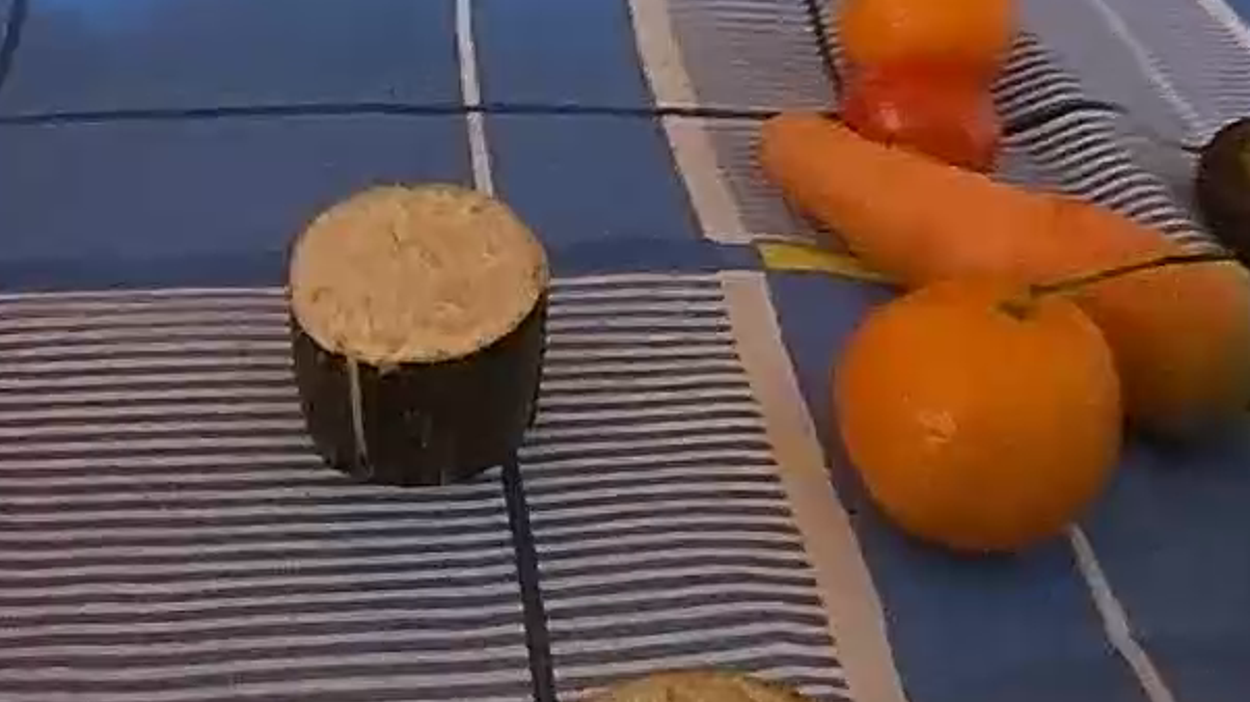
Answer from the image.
If the picture were reflected across its vertical centre line, is the red tomato seen at (x=908, y=104) then to the left or right of the carrot? right
In the camera image, which way does the gripper travel when it goes straight from the red tomato seen at (x=908, y=104) over to the carrot: right or left? right
